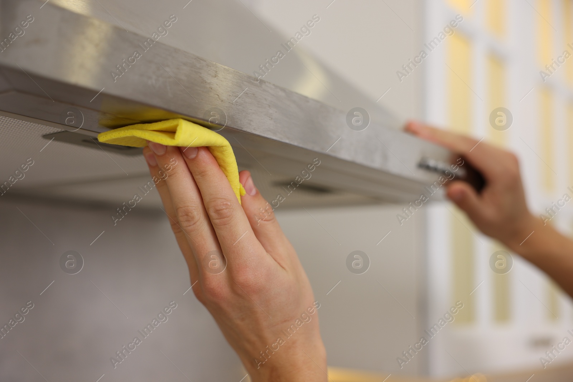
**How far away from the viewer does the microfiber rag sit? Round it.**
around 0.40 meters

